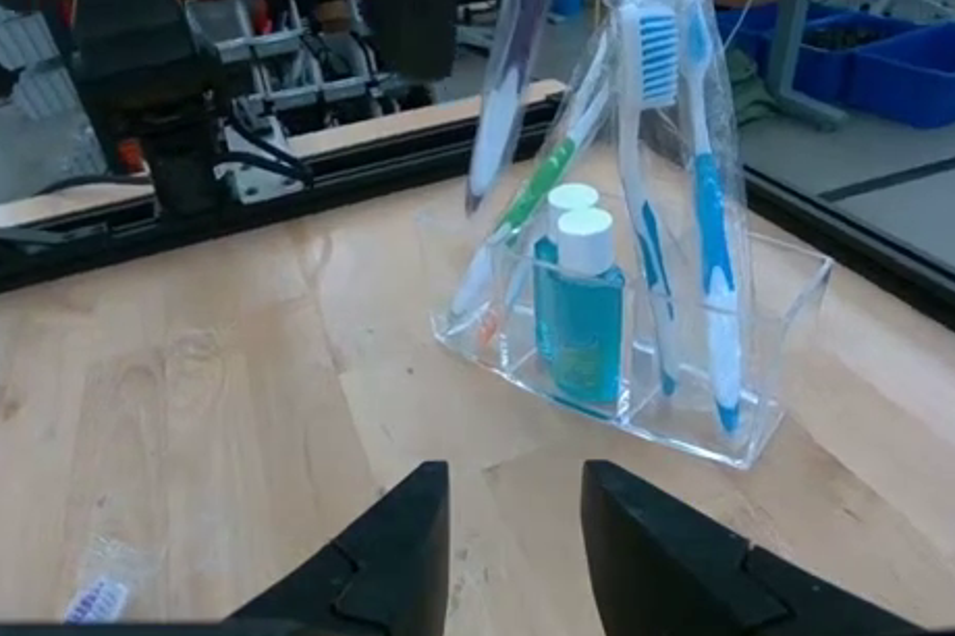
Going by the picture alone, is the white cap seen at (586, 254) up or down from the holder seen at (675, 420)? Select one.
(A) up (B) down
Answer: (A)
Is the white cap seen at (586, 254) too wide to fit between gripper fingers that open to 1 cm?
(A) No (B) Yes
Answer: (B)
